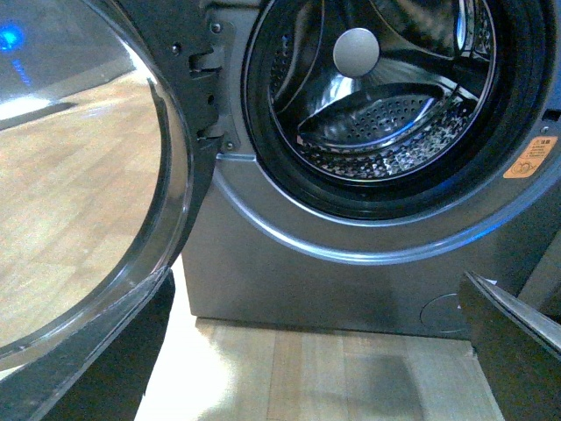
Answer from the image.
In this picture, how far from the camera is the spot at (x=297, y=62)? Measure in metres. 0.769 m.
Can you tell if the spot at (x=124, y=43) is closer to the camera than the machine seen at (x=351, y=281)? Yes.
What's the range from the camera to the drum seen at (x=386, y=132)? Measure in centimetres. 83.3 cm.
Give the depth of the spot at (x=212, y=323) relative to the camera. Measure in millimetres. 730 mm.
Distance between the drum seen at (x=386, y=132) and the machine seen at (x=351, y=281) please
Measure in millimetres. 401 mm.
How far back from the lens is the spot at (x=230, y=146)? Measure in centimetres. 49.6 cm.
